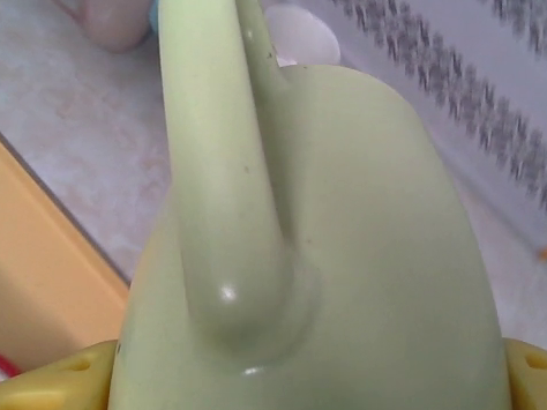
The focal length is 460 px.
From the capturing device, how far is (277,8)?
43.6cm

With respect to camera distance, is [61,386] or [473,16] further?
[473,16]

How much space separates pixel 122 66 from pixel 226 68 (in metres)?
0.442

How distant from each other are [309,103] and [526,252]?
2.041 feet

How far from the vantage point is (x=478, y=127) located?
0.607m

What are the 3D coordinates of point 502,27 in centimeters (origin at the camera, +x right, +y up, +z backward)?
(27.4, 21.3, -52.4)

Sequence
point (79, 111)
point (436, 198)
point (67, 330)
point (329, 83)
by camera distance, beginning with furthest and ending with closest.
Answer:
point (79, 111), point (67, 330), point (329, 83), point (436, 198)

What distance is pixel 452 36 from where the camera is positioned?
0.562 metres

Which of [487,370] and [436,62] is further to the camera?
[436,62]

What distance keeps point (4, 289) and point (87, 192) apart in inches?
3.92

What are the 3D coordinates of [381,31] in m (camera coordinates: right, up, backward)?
(0.148, 0.238, -0.612)

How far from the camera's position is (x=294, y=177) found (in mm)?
75

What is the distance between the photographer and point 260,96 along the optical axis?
95 millimetres

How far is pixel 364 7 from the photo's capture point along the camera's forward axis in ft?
1.990

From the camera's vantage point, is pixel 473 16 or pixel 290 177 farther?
pixel 473 16

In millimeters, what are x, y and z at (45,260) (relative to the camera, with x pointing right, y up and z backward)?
(-171, -41, -348)

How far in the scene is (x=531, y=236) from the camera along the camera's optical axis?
25.55 inches

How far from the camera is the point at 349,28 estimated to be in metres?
0.635

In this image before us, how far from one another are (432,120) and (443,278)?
61.9cm

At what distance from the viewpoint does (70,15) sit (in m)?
0.470

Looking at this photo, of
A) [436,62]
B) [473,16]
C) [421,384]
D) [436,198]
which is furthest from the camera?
[436,62]

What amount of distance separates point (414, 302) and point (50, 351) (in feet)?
1.063

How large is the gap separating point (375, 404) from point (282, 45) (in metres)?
0.442
